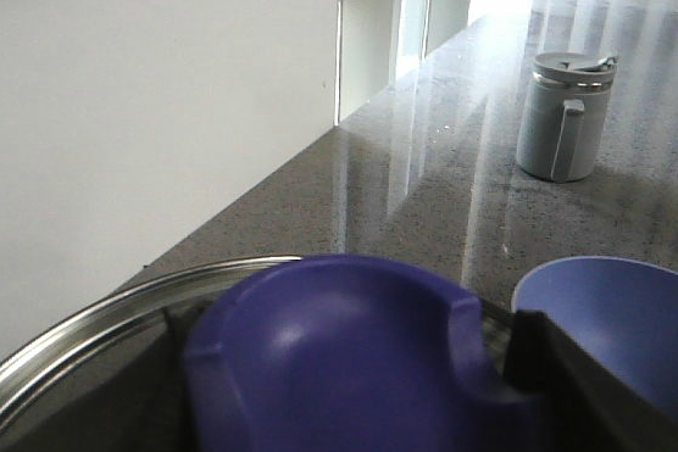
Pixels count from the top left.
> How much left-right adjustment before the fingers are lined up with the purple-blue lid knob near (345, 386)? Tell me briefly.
Something like 0.004 metres to the left.
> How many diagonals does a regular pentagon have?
A regular pentagon has five diagonals.
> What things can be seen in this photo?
pot lid with a knob, travel mug, blue cup or bowl, countertop
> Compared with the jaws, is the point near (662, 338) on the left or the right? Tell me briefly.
From what I can see, right.
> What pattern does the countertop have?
fine speckles
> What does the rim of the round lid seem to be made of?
It seems to be made of shiny metal.
